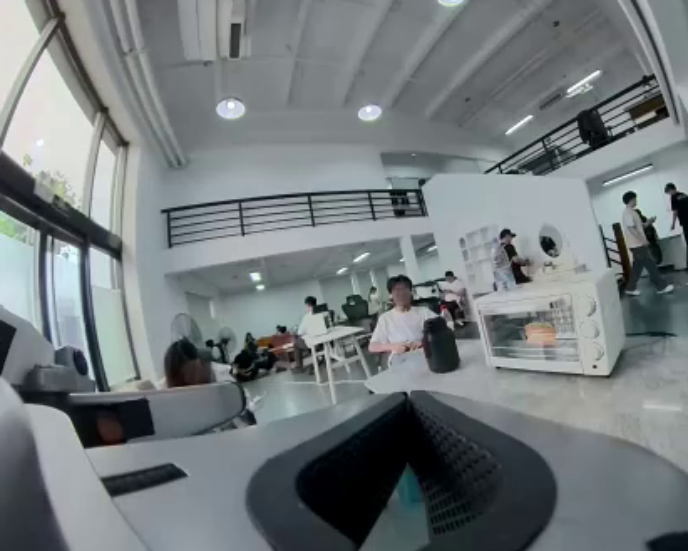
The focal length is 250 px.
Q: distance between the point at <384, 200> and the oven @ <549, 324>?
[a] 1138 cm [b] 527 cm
[b] 527 cm
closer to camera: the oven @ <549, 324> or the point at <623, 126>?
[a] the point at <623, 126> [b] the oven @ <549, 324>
[b] the oven @ <549, 324>
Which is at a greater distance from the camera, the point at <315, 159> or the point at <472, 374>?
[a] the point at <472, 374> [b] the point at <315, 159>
[b] the point at <315, 159>
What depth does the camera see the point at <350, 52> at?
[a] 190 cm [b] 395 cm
[b] 395 cm
